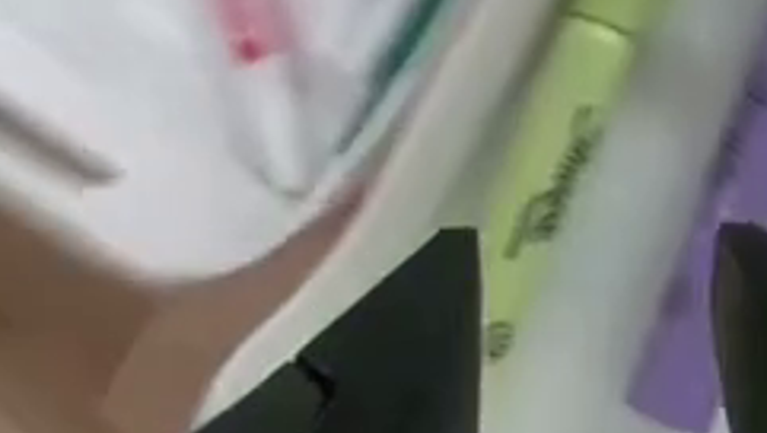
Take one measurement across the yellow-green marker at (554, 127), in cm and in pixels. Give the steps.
Physical size ~ 1.6 cm
Edge pixels: (523, 115), (597, 144)
Apparent size = sqrt((597 - 523)**2 + (144 - 115)**2) = 79 px
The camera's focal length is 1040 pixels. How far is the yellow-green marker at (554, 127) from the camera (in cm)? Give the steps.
Depth = focal length * physical size / apparent size = 1040 * 1.6 / 79 = 21.1 cm
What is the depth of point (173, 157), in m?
0.24
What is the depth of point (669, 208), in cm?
22.0
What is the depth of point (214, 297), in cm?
23.7
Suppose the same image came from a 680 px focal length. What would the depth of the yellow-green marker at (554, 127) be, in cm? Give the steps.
Depth = focal length * physical size / apparent size = 680 * 1.6 / 79 = 13.8 cm
